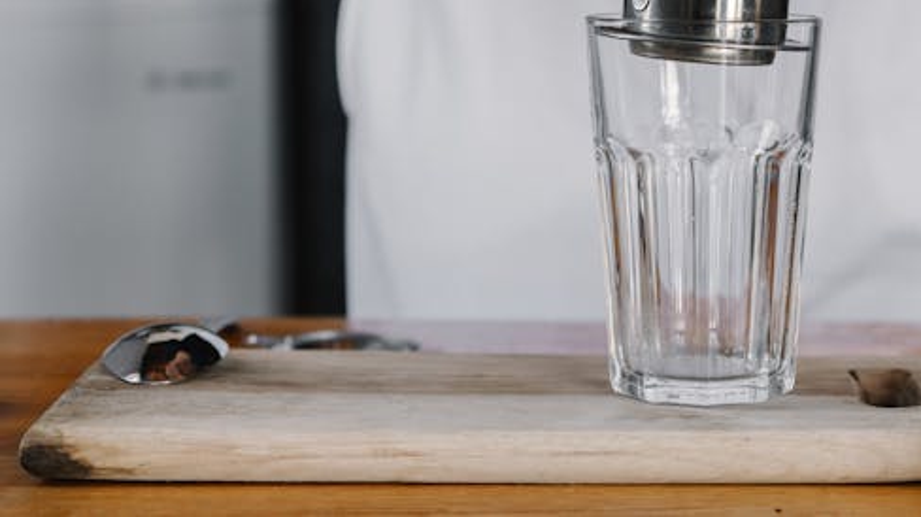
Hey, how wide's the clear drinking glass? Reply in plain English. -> Probably around 0.079 meters.
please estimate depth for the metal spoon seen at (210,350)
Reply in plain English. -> About 1.039 meters from the camera.
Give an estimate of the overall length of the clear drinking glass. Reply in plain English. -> around 0.147 meters
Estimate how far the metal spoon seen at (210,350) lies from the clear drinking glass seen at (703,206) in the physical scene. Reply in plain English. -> ~0.198 meters
